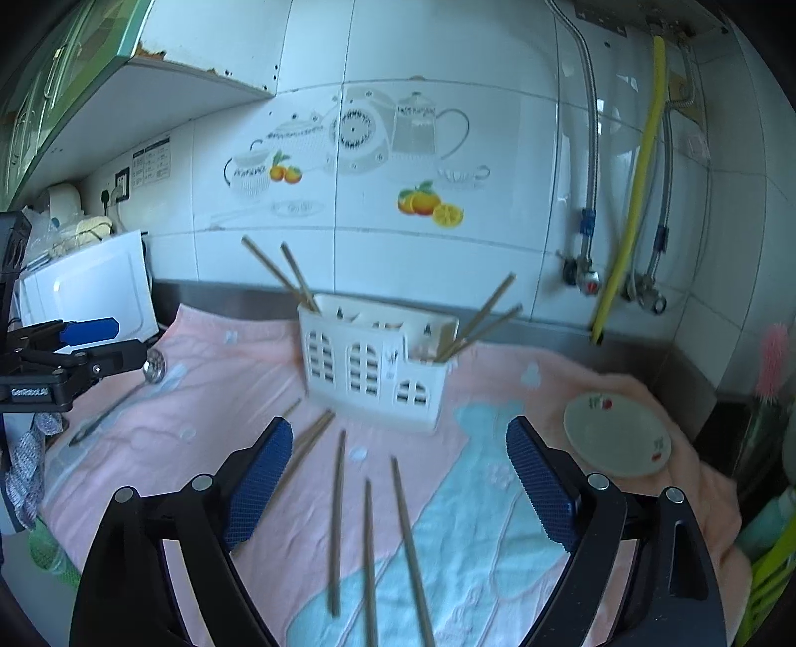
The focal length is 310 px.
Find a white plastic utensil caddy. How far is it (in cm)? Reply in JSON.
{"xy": [368, 353], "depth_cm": 35.3}
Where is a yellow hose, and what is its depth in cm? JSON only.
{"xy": [598, 324], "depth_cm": 43.0}
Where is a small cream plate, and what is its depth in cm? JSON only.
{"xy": [615, 434], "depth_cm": 36.1}
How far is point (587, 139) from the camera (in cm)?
32.0
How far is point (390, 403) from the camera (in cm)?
37.9
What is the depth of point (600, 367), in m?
0.447
